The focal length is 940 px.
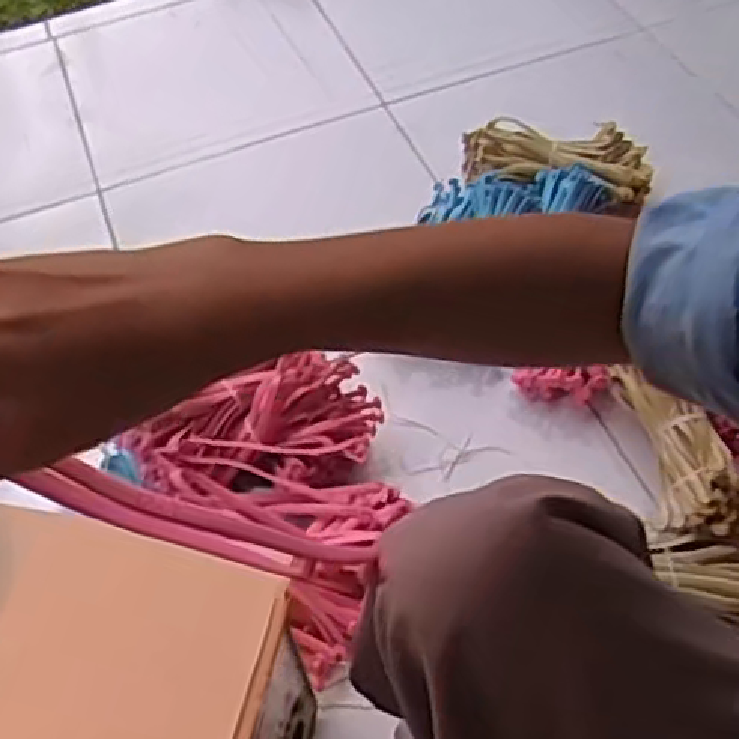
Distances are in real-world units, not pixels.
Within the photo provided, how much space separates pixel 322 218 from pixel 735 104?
63.7 cm

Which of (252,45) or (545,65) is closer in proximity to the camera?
(545,65)

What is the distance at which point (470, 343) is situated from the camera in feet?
1.185

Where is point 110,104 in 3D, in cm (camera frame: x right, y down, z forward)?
(-40.3, -41.2, 144.1)

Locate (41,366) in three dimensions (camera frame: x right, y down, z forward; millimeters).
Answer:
(-85, -1, 241)

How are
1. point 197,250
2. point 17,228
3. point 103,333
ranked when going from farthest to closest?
point 17,228
point 197,250
point 103,333

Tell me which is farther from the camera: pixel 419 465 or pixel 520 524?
pixel 419 465

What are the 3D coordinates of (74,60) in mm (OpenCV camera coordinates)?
(-445, -466, 1397)

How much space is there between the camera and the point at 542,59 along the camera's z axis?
1.236 meters

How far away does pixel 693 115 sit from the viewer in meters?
1.411

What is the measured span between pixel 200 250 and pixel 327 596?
0.528 m

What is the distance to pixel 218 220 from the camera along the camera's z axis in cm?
123.8

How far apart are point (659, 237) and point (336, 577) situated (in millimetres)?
495

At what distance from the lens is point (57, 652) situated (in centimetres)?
49.6

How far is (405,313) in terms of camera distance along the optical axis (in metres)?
0.325

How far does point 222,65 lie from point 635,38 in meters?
0.604

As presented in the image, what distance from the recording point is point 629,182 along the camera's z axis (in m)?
1.024

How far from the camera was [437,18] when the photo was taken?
1.567m

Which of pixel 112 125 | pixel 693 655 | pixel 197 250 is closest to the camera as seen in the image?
pixel 197 250

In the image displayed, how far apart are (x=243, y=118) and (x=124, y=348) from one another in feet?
4.322

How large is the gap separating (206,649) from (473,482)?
16.59 inches

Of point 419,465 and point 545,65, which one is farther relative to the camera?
point 545,65

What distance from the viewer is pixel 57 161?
1407mm
